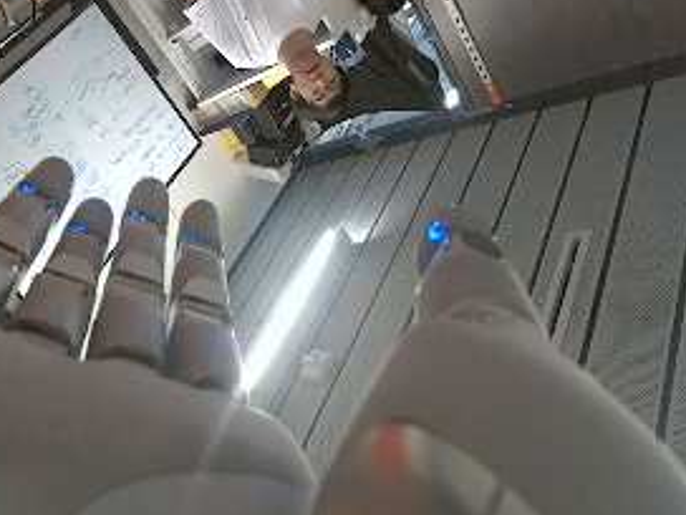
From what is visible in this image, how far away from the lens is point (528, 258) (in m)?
2.11

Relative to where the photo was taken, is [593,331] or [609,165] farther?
[609,165]

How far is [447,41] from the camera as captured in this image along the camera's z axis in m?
2.66

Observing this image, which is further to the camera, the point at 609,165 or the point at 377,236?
the point at 377,236

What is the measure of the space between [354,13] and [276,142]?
0.81m

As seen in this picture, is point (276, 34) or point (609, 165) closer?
point (276, 34)

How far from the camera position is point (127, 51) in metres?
2.33

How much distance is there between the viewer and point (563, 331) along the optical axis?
1842 mm

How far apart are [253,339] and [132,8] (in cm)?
153.0

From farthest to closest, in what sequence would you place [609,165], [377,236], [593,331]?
[377,236] > [609,165] > [593,331]

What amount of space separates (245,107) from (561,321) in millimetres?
1638

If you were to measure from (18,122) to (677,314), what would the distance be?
2.25 m

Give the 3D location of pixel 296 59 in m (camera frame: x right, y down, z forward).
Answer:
(-0.175, -0.646, 1.939)

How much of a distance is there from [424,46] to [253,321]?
1454 millimetres

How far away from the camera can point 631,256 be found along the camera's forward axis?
191.3 centimetres

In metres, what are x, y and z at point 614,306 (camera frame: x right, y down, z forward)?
(0.761, 0.126, 1.822)

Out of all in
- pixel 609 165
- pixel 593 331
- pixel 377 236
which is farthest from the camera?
pixel 377 236

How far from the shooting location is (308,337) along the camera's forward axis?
2.39m

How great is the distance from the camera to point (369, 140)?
10.501 ft

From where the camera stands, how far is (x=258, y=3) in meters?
1.89

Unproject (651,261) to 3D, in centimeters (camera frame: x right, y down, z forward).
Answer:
(88.6, 0.3, 187.0)

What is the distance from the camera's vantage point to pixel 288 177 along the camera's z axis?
3456mm

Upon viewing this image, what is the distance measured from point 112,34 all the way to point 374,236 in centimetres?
144.4
